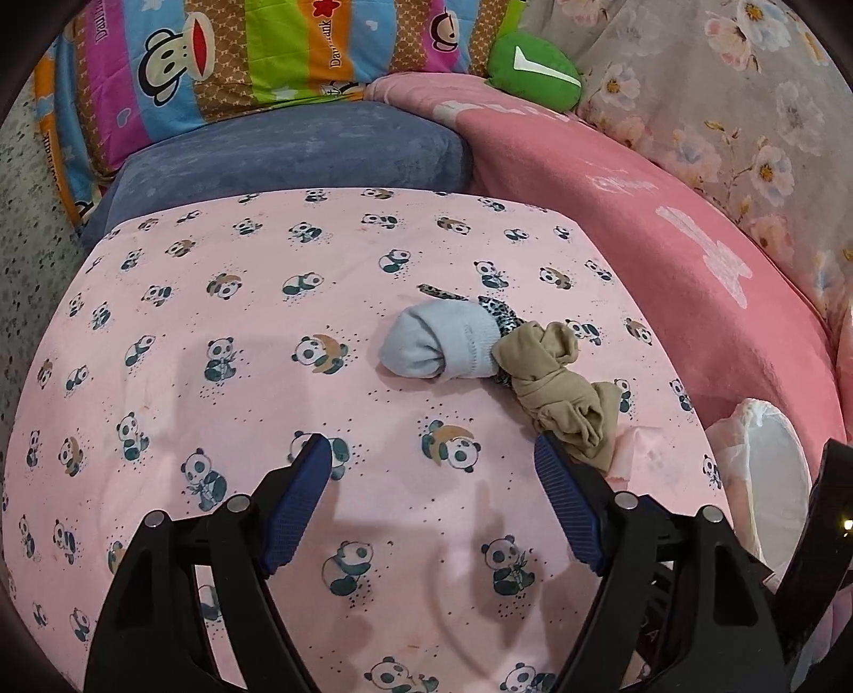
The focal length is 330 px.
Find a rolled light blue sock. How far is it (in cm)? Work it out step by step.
Position in the image: (443, 347)
Edge pixels: (385, 336), (498, 340)
Size in the image = sqrt((498 - 385)^2 + (340 - 336)^2) = 113 px
Actual size: about 6.4 cm
Depth = focal length * actual size / size in the image = 330 * 6.4 / 113 = 18.7 cm
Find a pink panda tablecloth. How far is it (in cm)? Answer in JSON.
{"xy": [214, 320], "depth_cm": 20.2}
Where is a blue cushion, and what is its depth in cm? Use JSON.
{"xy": [294, 150], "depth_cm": 42.3}
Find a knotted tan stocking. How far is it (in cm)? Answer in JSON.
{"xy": [560, 389], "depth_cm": 17.0}
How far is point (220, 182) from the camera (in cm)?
34.9
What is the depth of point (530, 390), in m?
0.176
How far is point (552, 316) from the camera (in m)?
0.264
